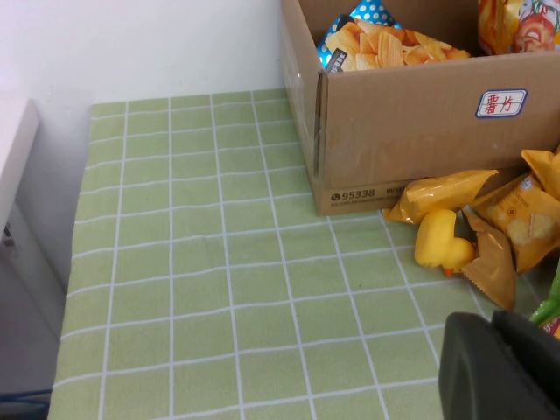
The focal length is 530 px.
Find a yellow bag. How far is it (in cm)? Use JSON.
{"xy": [453, 192], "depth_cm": 43.1}
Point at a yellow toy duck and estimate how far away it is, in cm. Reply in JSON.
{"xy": [438, 247], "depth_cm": 43.0}
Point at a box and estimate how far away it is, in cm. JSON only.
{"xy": [380, 129], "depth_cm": 41.7}
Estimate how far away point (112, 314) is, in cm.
42.5
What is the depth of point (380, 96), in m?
0.39
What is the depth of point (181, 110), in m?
0.62
